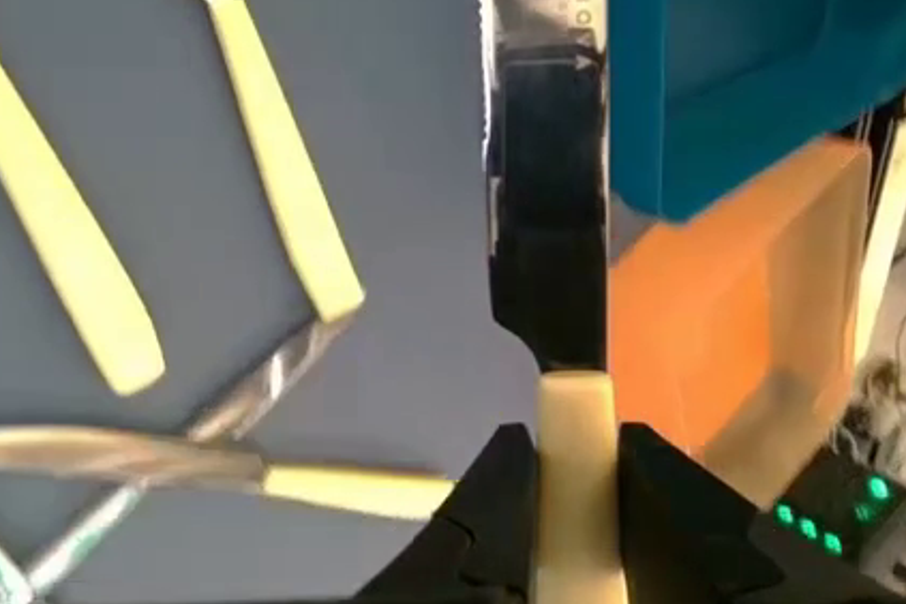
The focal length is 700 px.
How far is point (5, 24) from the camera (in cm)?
17.7
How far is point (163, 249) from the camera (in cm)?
22.6
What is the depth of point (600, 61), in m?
0.093
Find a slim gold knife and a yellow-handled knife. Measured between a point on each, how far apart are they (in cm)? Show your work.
Slim gold knife: pixel (58, 450), depth: about 22.5 cm
Yellow-handled knife: pixel (86, 275), depth: about 20.5 cm
Gap in the image plane: about 5.9 cm
Depth gap = 22.5 - 20.5 = 2.0 cm
Straight-line distance = sqrt(gap in the image plane^2 + depth gap^2) = sqrt(5.9^2 + 2.0^2) = 6.2 cm
